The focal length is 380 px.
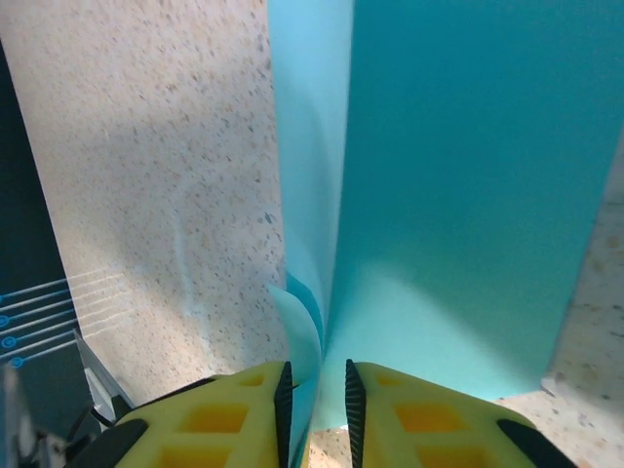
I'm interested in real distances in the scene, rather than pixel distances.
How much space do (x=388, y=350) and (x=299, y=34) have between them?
10.7 centimetres

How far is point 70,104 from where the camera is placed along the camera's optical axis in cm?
33.2

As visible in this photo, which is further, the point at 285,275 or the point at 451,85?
the point at 285,275

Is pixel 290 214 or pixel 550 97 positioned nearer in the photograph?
pixel 550 97

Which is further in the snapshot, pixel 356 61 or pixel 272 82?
pixel 272 82

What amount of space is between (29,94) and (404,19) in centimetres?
51.4

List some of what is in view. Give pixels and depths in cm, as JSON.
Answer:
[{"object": "sheet", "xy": [458, 195], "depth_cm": 9.6}]

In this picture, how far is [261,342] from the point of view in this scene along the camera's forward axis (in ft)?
0.62

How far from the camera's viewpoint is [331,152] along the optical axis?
123mm

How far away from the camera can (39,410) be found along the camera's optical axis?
629 millimetres

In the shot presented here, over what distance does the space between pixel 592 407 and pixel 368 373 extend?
0.05m

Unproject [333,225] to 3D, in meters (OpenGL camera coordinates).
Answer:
(0.007, 0.004, -0.131)

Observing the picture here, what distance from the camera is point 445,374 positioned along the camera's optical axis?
113 millimetres

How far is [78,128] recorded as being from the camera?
330 millimetres

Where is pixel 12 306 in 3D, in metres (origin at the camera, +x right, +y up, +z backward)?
(-0.460, -0.105, -0.577)

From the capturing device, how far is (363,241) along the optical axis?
12.4 centimetres

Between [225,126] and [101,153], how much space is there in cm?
18.8

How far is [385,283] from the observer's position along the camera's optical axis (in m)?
0.12
